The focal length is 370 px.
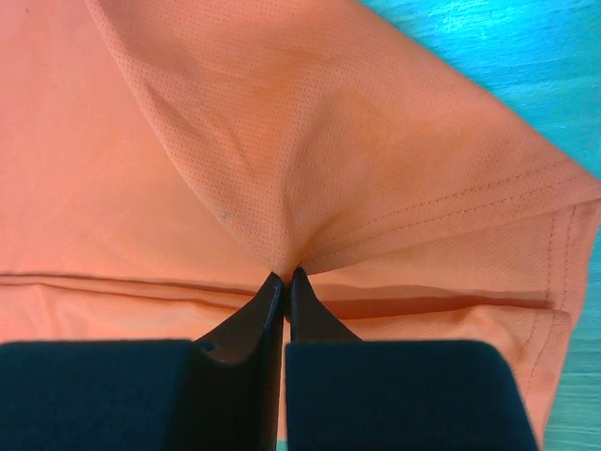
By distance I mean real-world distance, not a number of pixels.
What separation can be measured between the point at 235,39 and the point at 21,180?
0.150 m

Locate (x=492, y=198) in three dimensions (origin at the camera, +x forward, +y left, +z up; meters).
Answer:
(0.149, -0.077, 0.012)

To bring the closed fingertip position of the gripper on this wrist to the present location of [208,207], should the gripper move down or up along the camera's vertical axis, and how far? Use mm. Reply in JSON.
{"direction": "up", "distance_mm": 28}

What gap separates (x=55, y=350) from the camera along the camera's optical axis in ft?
0.112

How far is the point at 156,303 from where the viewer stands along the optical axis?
211mm

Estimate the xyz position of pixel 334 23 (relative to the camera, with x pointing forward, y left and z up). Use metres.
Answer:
(0.133, -0.012, 0.074)

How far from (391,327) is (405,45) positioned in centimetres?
12.3

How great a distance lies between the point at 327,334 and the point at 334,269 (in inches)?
3.52

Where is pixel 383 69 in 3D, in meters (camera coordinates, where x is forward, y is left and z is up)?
(0.137, -0.030, 0.059)

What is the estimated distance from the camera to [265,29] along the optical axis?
0.448ft

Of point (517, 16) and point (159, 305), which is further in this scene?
point (159, 305)

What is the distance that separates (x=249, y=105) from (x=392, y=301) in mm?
112

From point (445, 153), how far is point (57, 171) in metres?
0.192

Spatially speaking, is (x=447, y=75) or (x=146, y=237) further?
(x=146, y=237)

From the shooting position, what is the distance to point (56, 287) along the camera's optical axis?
0.227 meters

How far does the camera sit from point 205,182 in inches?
5.72

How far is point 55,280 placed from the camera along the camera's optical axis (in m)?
0.225

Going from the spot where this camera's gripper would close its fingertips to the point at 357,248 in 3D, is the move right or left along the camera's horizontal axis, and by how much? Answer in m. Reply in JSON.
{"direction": "right", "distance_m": 0.030}

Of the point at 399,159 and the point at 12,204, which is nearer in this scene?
the point at 399,159

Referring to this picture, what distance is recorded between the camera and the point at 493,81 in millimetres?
135

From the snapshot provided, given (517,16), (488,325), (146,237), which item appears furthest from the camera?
(146,237)

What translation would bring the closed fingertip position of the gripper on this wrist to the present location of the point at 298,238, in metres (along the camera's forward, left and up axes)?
(0.004, -0.004, 0.015)

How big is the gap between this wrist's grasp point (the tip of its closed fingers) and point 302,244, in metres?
0.015

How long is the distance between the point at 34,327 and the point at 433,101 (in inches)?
11.03

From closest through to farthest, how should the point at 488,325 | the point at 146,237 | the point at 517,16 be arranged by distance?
the point at 517,16 < the point at 488,325 < the point at 146,237

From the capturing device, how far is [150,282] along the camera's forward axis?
0.691 ft

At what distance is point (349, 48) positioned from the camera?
13.5 cm
